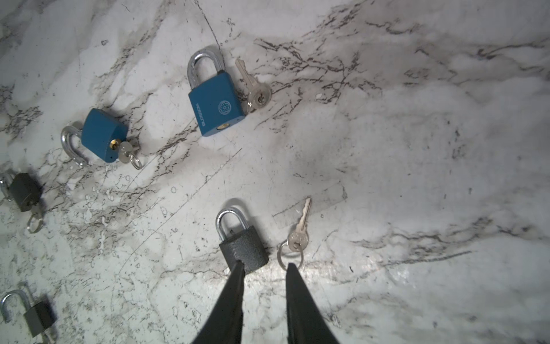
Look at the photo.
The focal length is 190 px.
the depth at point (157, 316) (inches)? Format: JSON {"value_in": 7.3}
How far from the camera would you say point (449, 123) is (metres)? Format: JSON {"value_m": 0.122}
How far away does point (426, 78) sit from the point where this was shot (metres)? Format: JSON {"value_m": 0.124}
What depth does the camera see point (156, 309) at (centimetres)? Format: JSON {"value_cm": 18.6}
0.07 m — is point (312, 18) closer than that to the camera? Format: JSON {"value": false}
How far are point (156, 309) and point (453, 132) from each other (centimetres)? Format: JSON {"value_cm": 27.8}
